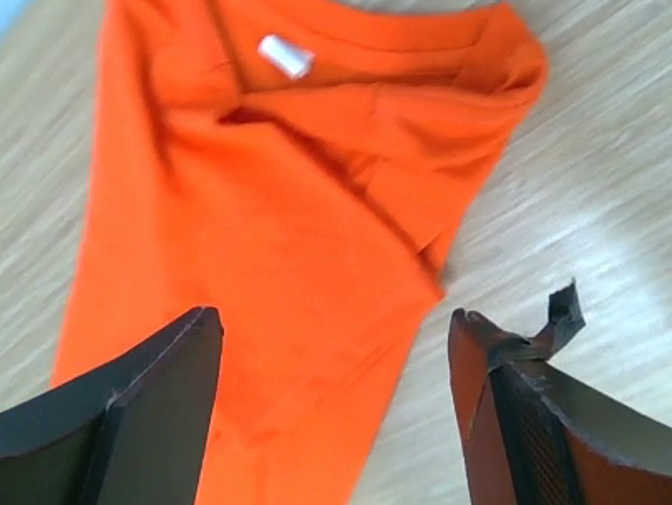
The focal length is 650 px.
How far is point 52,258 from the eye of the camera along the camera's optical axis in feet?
1.428

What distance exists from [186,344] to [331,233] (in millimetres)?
216

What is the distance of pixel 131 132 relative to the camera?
35.5cm

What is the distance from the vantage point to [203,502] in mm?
426

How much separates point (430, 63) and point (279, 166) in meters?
0.090

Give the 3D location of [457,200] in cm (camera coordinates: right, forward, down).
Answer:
(5.6, 29.9, -2.4)

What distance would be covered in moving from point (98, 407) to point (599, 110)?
247 mm

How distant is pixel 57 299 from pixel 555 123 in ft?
1.116

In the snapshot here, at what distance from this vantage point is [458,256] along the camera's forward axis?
12.33 inches

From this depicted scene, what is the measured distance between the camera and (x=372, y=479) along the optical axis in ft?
1.208

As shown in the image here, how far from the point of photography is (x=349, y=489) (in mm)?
376

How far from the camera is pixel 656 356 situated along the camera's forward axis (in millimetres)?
285

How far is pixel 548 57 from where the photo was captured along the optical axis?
274mm

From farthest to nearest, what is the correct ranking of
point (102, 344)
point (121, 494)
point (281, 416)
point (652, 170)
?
1. point (102, 344)
2. point (281, 416)
3. point (652, 170)
4. point (121, 494)

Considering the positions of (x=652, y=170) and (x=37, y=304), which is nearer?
(x=652, y=170)

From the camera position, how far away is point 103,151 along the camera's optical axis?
1.242 ft

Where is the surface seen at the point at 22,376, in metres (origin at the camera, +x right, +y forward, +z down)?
(-0.231, 0.481, 0.091)

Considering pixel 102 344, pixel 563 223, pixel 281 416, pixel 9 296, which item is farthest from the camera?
pixel 9 296

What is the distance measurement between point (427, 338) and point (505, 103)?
0.411ft

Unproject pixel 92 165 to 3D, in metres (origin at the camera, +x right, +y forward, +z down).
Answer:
(-0.148, 0.394, -0.053)

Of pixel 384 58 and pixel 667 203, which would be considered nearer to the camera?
pixel 667 203

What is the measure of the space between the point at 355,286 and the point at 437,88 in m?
0.109

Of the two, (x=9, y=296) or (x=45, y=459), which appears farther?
(x=9, y=296)
